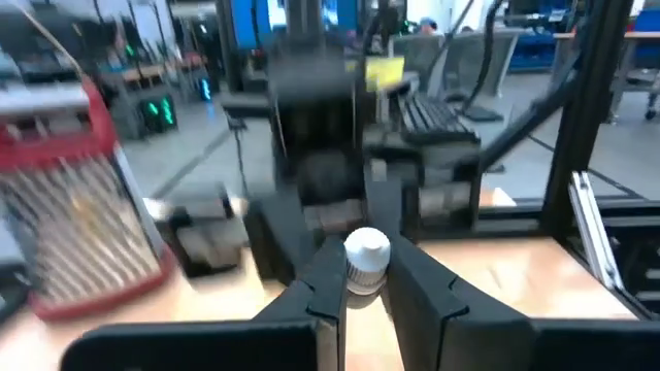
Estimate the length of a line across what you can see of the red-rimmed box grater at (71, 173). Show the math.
Physical span ≈ 25.6 cm
Edge pixels: (48, 87), (109, 307)
Span in the image = sqrt((109 - 48)^2 + (307 - 87)^2) = 228 px
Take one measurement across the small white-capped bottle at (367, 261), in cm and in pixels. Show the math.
Physical span ≈ 2.0 cm
Edge pixels: (367, 228), (367, 295)
Span in the image = 295 - 228 = 67 px
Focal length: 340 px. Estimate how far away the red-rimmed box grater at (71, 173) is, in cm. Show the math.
Depth = focal length * physical span / span in the image = 340 * 25.6 / 228 = 38.2 cm
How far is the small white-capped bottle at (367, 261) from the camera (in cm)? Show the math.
Depth = focal length * physical span / span in the image = 340 * 2.0 / 67 = 10.1 cm
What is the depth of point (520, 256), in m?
0.462
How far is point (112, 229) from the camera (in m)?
0.391
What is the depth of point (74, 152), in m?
0.351
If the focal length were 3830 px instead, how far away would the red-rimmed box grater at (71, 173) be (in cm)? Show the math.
Depth = focal length * physical span / span in the image = 3830 * 25.6 / 228 = 430.0 cm
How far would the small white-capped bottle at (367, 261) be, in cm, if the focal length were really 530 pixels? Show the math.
Depth = focal length * physical span / span in the image = 530 * 2.0 / 67 = 15.8 cm
